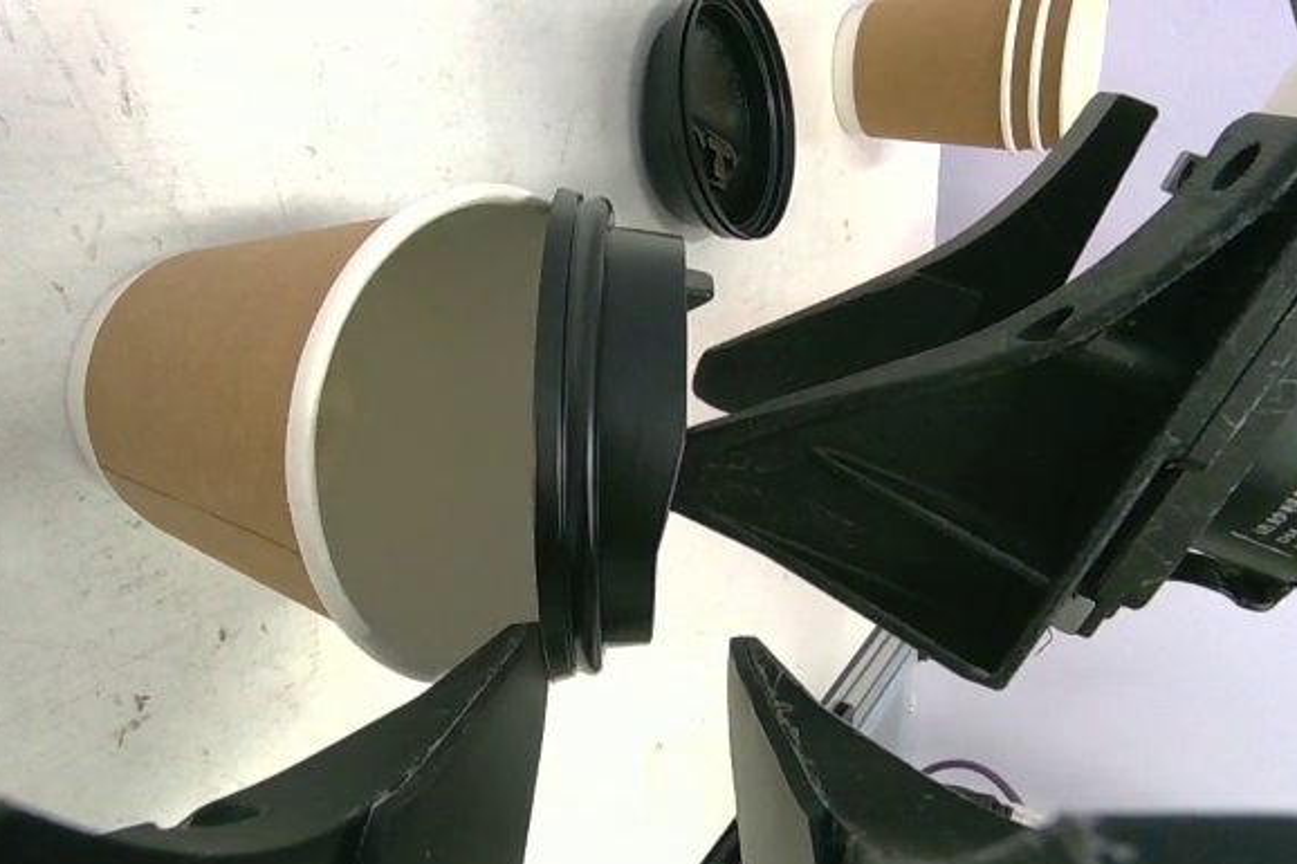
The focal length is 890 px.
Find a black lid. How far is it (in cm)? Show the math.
Location: (615, 286)
Edges: (577, 670), (632, 229)
Span in pixels = √((632 − 577)² + (670 − 229)²) = 444 px
Real span ≈ 7.4 cm
Distance = focal length × real span ÷ span in pixels = 890 × 7.4 ÷ 444 = 14.8 cm
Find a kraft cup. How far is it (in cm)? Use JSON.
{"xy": [306, 402], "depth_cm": 12.1}
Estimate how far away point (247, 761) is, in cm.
23.0
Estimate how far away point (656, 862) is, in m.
0.449
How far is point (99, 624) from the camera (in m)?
0.191
